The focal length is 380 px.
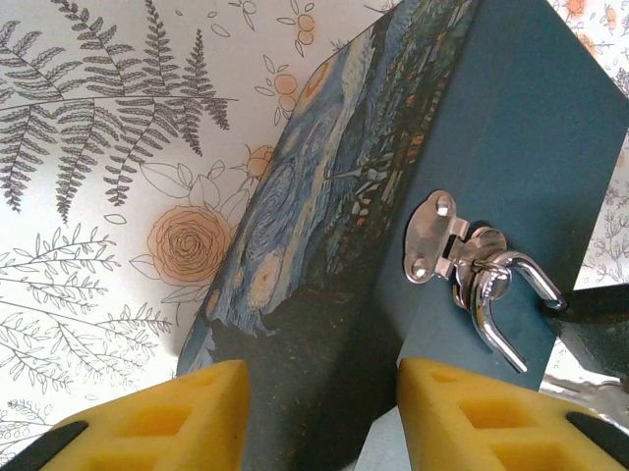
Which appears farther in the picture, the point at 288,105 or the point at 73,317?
the point at 288,105

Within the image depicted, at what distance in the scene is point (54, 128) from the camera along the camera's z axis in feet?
0.55

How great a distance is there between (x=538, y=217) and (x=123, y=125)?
0.17m

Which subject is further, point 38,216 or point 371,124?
point 38,216

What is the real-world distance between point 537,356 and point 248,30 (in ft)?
0.64

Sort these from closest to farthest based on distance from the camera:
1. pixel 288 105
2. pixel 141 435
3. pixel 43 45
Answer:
pixel 141 435 → pixel 43 45 → pixel 288 105

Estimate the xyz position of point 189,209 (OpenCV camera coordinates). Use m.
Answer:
(-0.064, -0.013, 0.191)

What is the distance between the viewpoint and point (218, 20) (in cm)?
19.2

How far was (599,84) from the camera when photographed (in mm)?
118

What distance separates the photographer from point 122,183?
17.8 cm

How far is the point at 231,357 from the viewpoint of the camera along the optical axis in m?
0.13

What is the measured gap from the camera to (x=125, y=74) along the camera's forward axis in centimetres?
17.6

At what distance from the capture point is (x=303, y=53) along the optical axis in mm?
210

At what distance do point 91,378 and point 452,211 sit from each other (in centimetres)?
17.8

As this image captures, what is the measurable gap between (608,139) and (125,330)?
0.21 meters

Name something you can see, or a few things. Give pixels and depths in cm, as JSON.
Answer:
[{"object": "silver hasp", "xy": [432, 236], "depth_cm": 8.8}]

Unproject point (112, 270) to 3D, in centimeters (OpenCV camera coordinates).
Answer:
(-9.6, 1.6, 17.9)

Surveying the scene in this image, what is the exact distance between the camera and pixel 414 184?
8.6cm
